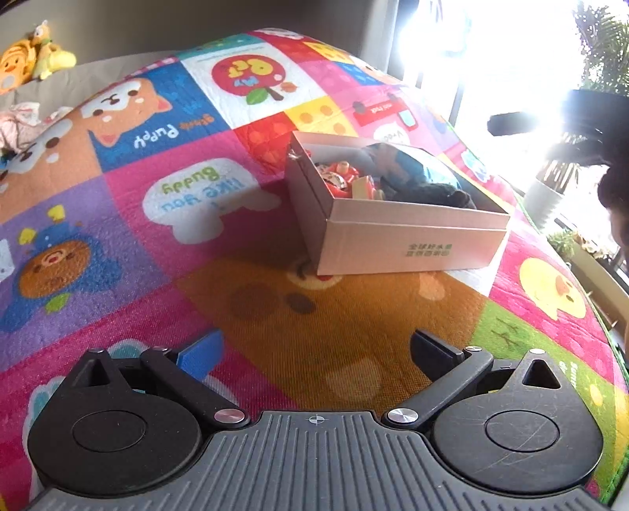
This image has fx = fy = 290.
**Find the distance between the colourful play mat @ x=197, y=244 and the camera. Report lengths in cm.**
24.7 cm from the camera.

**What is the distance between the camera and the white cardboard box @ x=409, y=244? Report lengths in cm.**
Depth: 23.4 cm.

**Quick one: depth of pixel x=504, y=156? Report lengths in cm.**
228.8 cm or so.

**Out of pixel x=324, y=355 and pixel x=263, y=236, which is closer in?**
Pixel x=324, y=355 is in front.

